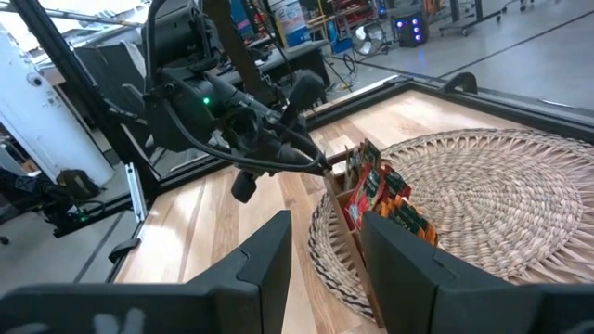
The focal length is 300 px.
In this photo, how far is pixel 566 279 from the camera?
25.2cm

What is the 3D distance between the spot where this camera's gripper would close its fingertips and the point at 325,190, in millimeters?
409

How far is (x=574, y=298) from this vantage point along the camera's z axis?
0.035 metres

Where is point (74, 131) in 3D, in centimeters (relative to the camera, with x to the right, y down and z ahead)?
(-270.9, -45.7, 362.4)

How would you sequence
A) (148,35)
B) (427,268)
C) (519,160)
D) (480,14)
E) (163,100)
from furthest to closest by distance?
1. (480,14)
2. (519,160)
3. (148,35)
4. (163,100)
5. (427,268)

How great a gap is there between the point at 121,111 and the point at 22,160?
4.014 m

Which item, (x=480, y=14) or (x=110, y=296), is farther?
(x=480, y=14)

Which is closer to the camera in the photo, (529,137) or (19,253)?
(529,137)

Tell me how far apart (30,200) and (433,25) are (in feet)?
18.453

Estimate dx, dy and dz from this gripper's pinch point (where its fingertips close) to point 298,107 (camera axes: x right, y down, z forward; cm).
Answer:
(-1.0, -9.0, 23.9)

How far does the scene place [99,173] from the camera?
377.8 cm

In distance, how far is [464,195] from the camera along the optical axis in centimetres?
37.9

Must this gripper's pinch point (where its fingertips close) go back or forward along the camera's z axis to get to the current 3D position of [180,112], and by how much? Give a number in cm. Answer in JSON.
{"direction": "forward", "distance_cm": 17.7}

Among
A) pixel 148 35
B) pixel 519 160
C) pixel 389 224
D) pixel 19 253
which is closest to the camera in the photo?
pixel 389 224

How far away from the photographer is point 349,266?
348 millimetres

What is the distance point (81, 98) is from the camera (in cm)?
66.1

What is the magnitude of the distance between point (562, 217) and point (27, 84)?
182.29 inches

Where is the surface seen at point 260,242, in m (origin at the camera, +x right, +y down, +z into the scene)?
(-0.010, 0.019, 0.079)

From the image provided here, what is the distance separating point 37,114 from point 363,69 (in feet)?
13.639

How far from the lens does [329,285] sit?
1.106 ft

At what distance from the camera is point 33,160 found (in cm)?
344.5

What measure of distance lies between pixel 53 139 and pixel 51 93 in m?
0.544

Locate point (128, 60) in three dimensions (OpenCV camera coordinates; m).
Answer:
(-2.016, -1.289, 3.561)

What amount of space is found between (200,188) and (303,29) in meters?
0.764

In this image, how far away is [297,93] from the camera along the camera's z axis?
34.3 centimetres

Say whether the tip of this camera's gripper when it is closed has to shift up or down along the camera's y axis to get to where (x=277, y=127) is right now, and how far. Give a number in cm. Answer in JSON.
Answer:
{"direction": "up", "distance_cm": 6.7}
